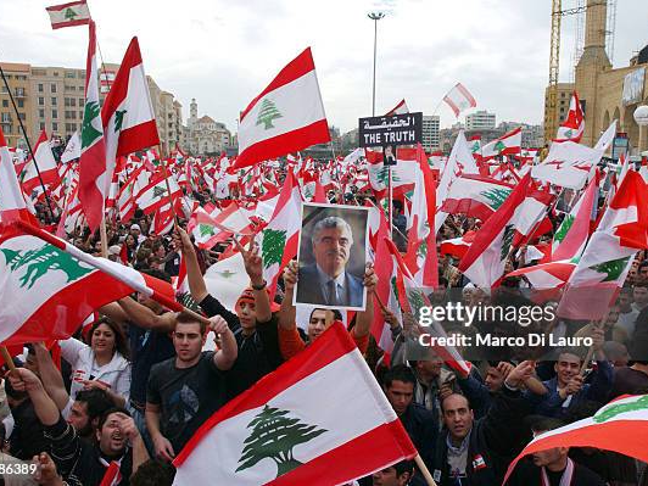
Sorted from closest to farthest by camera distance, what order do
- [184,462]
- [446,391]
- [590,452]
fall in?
[184,462]
[590,452]
[446,391]

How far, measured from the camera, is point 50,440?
3894 millimetres

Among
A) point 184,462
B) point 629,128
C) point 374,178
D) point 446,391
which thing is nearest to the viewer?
point 184,462

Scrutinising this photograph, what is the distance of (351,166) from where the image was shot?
34199mm

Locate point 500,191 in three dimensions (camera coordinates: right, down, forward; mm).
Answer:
(2415, -702, 9431)

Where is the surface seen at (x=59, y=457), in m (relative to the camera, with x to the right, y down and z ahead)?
(-1.47, 1.19, 3.86)

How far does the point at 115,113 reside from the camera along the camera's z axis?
5.80 m

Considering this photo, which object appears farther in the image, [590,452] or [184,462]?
[590,452]

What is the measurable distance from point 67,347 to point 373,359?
2528 mm

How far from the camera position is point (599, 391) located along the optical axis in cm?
472

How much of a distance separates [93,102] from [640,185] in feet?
15.5

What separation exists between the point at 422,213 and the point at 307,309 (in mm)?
2094

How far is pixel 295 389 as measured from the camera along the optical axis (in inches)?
120

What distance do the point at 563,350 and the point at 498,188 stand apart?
16.0 ft

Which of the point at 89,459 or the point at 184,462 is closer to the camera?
the point at 184,462

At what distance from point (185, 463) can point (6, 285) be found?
5.32 ft

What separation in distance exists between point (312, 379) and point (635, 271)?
6599 millimetres

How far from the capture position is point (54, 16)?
22.3ft

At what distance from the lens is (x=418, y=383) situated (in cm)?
482

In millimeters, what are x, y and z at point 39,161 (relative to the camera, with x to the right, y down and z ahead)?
(-5665, -1626, 13879)

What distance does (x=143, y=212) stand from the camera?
1542 centimetres

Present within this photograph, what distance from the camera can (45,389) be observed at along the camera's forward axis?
4.39m

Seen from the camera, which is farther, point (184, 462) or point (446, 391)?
point (446, 391)
